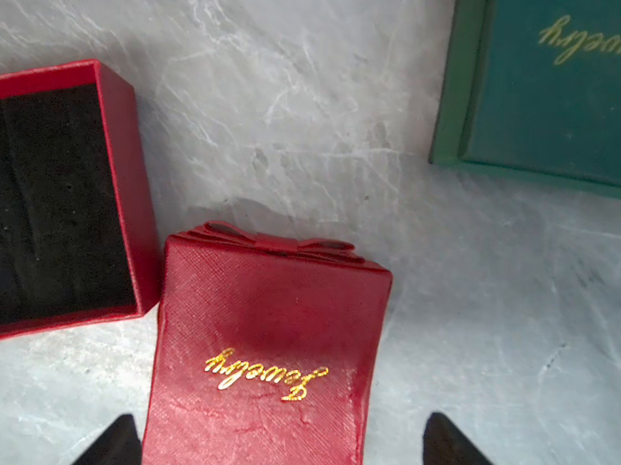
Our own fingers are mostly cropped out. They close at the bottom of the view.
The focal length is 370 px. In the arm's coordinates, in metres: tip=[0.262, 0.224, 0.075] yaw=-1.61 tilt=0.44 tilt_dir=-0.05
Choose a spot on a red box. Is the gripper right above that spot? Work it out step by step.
Red box: at (129, 175)
Where the gripper would land: (282, 365)
Error right in the image: about -0.057 m
Error up in the image: about 0.066 m
Image right, in the arm's axes = (cos(yaw), sin(yaw)) = (cos(-1.61), sin(-1.61)) = (-0.039, -0.999)
Image up, in the arm's axes = (-sin(yaw), cos(yaw)) = (0.999, -0.039)
Move = error right * image right + error up * image up = -0.057 * (-0.039, -0.999) + 0.066 * (0.999, -0.039) = (0.068, 0.054) m
Goal = tip + move = (0.262, 0.224) + (0.068, 0.054) = (0.330, 0.278) m
Length of the move = sqrt(0.068^2 + 0.054^2) = 0.087 m
Lined up (within 0.02 m)? 0.087 >= 0.02, so no
